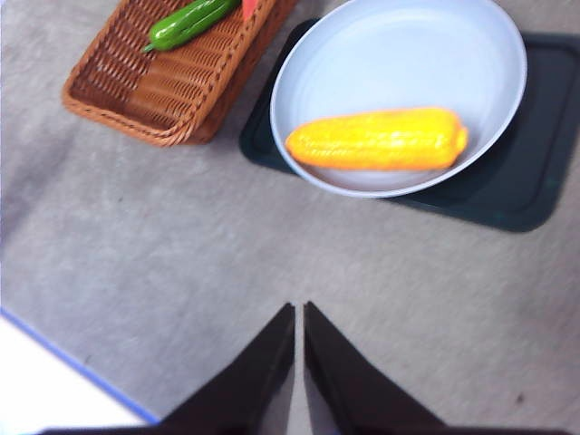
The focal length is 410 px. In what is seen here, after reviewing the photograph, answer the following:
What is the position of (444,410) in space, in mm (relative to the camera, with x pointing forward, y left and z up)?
(262, -94, -124)

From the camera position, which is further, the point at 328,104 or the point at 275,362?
the point at 328,104

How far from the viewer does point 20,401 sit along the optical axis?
0.378 meters

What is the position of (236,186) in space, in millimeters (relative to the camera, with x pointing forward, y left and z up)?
(387, 57, 29)

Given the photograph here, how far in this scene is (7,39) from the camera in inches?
25.94

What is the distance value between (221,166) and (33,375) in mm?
265

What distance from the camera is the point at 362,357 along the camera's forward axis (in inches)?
3.42

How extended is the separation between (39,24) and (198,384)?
2.059ft

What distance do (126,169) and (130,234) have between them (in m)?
0.081

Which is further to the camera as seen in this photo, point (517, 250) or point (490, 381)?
point (517, 250)

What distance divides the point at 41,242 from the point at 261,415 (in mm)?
469

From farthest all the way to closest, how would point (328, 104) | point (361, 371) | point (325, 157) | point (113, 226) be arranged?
point (113, 226) → point (328, 104) → point (325, 157) → point (361, 371)

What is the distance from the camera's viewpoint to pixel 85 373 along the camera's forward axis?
0.365 meters

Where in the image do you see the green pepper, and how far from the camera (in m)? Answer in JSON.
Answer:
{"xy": [188, 21], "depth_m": 0.460}

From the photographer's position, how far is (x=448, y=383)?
10.49 inches

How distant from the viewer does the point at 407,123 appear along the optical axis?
0.290 m

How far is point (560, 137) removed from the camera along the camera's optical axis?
0.965 feet

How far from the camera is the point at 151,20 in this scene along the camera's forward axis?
0.486 metres
